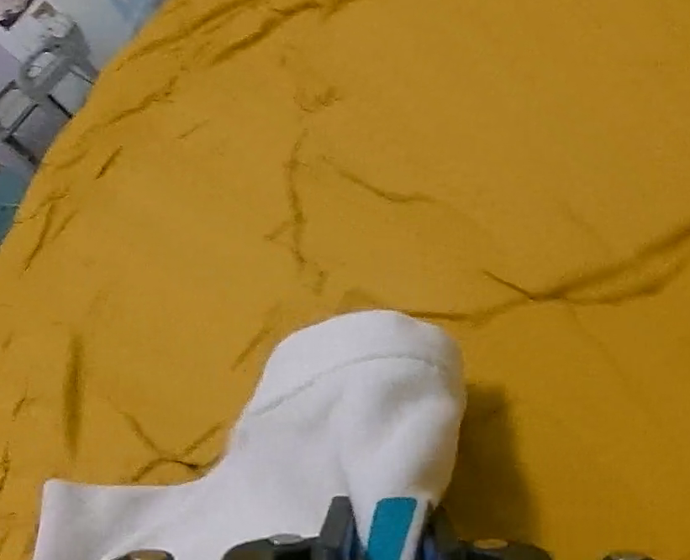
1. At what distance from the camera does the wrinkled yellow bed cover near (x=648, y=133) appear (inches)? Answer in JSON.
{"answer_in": 9.5}
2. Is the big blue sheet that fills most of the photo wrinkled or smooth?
The sheet is mustard yellow, not blue, and it is wrinkled.
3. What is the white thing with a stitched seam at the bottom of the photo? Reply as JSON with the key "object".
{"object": "a piece of white cloth"}
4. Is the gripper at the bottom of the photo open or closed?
Closed, or nearly so
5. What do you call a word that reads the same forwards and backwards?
A palindrome
